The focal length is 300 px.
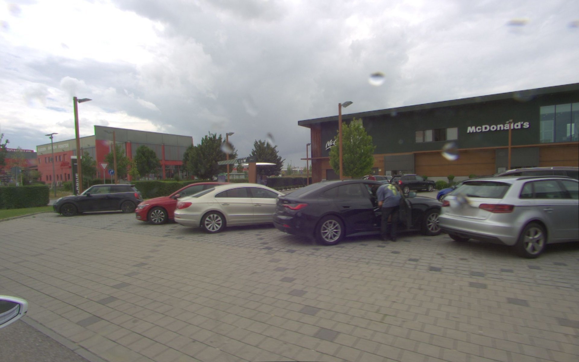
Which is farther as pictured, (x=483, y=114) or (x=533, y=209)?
(x=483, y=114)

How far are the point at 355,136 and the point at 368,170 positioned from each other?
2546mm

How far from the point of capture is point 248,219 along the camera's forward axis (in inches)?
350

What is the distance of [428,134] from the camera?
36.1 meters

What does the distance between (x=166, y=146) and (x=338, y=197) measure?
71.6 metres

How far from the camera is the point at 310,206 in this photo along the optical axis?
21.5ft

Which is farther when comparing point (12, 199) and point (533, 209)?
point (12, 199)

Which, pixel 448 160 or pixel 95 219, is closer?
pixel 95 219

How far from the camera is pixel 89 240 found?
803 cm

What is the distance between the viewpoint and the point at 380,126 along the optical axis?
38733mm

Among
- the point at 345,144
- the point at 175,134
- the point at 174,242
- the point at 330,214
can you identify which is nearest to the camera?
the point at 330,214

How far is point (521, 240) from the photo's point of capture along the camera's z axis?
5205 millimetres

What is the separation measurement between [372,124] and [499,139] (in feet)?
46.3

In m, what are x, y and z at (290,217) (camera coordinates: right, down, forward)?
(0.01, 0.67, 6.61)

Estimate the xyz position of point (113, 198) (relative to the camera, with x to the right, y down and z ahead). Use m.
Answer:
(-8.71, 0.59, 14.61)

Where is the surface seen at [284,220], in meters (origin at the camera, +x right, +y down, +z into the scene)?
(-0.11, 0.74, 6.69)

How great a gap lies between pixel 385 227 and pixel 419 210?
3.54 ft

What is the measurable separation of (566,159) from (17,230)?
137 ft

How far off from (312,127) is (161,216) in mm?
35476

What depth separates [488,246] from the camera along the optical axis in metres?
6.35

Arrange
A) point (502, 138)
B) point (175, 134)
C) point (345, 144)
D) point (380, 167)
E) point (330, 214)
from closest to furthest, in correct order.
point (330, 214)
point (345, 144)
point (502, 138)
point (380, 167)
point (175, 134)

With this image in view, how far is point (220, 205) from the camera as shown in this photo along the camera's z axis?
8.65 meters

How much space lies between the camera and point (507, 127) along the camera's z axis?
31.7 metres
